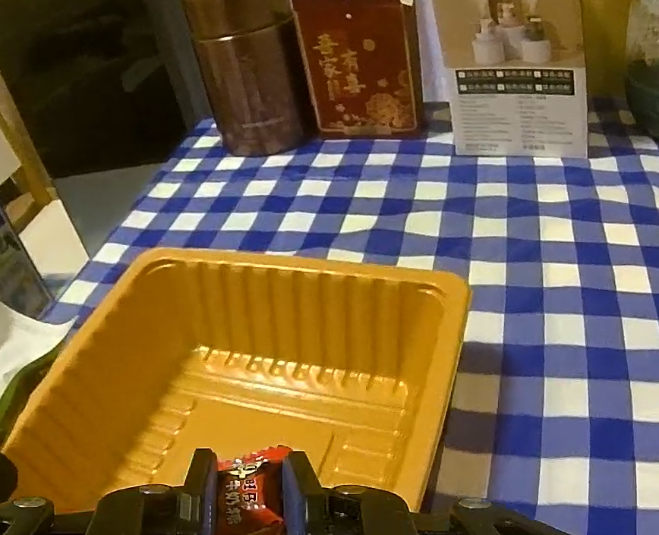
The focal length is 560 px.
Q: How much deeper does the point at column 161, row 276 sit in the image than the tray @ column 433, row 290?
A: 0.055 metres
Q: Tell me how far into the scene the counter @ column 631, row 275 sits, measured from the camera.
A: 0.376 metres
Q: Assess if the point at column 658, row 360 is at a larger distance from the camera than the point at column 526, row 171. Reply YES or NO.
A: NO
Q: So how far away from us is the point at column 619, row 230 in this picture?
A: 0.418 metres
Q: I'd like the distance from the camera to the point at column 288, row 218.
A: 0.502 metres
